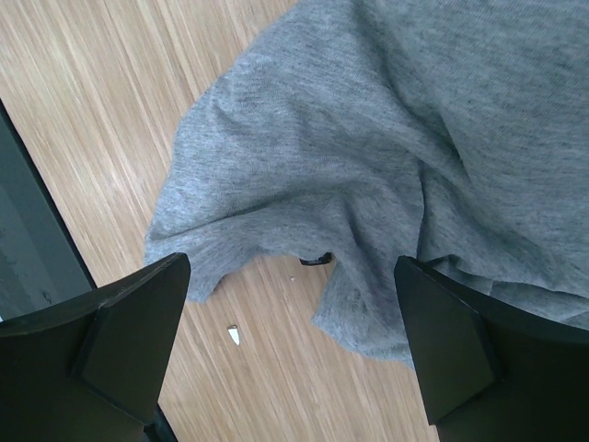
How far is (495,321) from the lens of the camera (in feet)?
0.263

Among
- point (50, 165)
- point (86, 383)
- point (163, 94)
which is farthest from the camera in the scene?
point (50, 165)

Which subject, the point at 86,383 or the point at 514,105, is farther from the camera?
the point at 514,105

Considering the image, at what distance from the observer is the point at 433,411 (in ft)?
0.359

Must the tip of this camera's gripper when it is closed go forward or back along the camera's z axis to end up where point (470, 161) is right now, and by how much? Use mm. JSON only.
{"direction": "back", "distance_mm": 22}

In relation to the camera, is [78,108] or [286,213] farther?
[78,108]

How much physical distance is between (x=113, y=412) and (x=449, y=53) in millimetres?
134

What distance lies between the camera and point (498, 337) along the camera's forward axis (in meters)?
0.074

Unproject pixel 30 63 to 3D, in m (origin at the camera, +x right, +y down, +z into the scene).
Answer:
(-0.153, -0.091, 0.205)

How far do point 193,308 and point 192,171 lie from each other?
0.348ft

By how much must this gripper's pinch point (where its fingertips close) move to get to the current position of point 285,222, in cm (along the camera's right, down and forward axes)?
(-0.2, -1.7, 0.6)

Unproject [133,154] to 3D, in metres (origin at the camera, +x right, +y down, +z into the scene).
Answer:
(-0.094, -0.038, 0.207)

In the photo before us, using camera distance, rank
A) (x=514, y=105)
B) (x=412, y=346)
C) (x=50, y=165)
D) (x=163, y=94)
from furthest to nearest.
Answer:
1. (x=50, y=165)
2. (x=163, y=94)
3. (x=412, y=346)
4. (x=514, y=105)

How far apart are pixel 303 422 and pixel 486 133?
0.720 ft

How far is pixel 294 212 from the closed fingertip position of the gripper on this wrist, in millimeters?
25

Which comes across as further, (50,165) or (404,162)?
(50,165)

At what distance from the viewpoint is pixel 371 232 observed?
0.520 ft

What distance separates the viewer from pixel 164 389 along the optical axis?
27.5cm

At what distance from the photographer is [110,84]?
19.6cm

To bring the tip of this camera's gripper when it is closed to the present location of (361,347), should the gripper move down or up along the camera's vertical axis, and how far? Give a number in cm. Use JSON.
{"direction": "down", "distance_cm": 4.7}

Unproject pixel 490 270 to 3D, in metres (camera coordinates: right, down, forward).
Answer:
(0.083, 0.021, 0.151)

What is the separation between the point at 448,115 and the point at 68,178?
224 mm

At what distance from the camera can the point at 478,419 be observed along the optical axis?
0.271 feet

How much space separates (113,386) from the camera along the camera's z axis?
0.298 ft

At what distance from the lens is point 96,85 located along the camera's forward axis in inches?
7.82

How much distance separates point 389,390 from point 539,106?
0.179 metres

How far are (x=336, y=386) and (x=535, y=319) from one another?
0.548 ft
